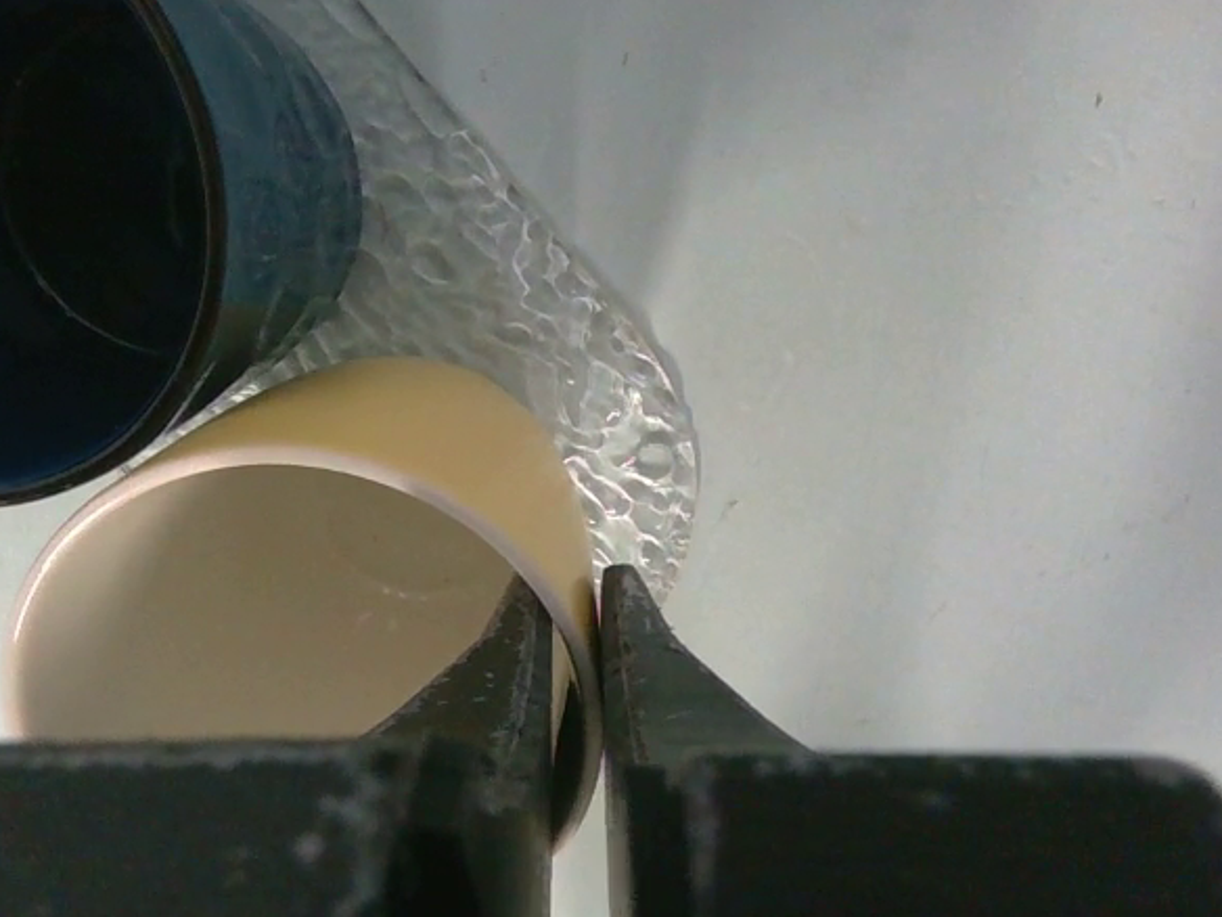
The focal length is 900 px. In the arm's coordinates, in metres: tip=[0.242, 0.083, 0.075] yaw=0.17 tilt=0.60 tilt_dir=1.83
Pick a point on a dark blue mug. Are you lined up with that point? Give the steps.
Dark blue mug: pixel (24, 179)
Where the gripper would land if it went straight down: (600, 466)
Offset right in the image ≈ -0.119 m
Offset up in the image ≈ 0.067 m
Image right, in the arm's axes = (cos(yaw), sin(yaw)) = (cos(0.17), sin(0.17)) = (0.986, 0.169)
Image up, in the arm's axes = (-sin(yaw), cos(yaw)) = (-0.169, 0.986)
Move = offset right * image right + offset up * image up = -0.119 * (0.986, 0.169) + 0.067 * (-0.169, 0.986) = (-0.129, 0.046) m
New position = tip + move = (0.242, 0.083) + (-0.129, 0.046) = (0.113, 0.129) m
Distance to move = sqrt((-0.129)^2 + 0.046^2) = 0.137 m
Lined up (within 0.02 m)? 0.137 >= 0.02, so no
